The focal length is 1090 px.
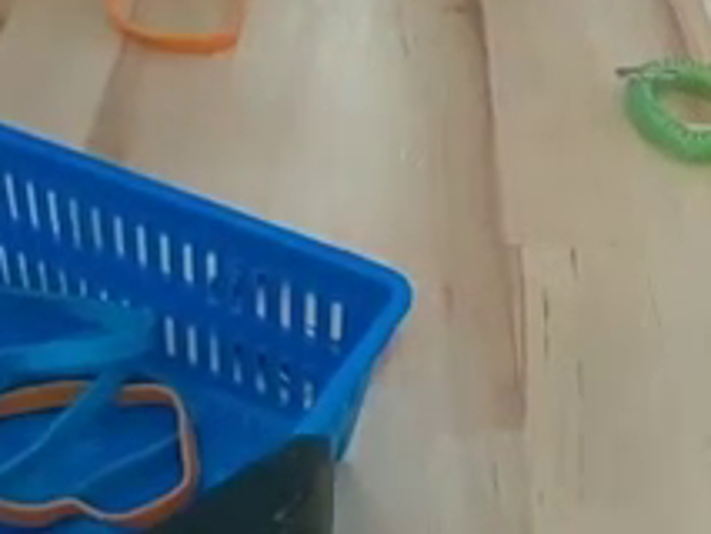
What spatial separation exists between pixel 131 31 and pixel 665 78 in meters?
0.203

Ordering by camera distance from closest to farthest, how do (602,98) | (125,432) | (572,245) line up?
(125,432) < (572,245) < (602,98)

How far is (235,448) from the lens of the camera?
0.280 meters

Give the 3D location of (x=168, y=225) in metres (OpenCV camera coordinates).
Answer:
(-0.045, -0.010, 0.272)

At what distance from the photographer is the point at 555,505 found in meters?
0.266

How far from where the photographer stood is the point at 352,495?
271 millimetres

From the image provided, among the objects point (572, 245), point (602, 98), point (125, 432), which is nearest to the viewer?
point (125, 432)

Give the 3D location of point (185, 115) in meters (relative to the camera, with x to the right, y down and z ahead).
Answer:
(-0.058, -0.053, 0.389)

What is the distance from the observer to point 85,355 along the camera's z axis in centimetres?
28.6

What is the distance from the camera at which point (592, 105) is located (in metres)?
0.389

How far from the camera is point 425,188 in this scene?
1.168 feet

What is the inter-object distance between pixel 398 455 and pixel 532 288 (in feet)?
0.239

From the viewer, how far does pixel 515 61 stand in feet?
1.341

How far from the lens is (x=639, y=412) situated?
28.7 centimetres

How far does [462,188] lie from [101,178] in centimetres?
12.7

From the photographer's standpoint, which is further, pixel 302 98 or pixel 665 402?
pixel 302 98

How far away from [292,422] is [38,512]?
0.215 ft

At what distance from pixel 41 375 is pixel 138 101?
136 mm

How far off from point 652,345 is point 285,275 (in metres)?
0.113

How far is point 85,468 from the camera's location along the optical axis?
27.4 centimetres

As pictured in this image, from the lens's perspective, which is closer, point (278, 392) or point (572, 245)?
point (278, 392)

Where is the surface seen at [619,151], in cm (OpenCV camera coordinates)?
(9.2, -4.0, 36.9)

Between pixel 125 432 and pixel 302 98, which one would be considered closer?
pixel 125 432
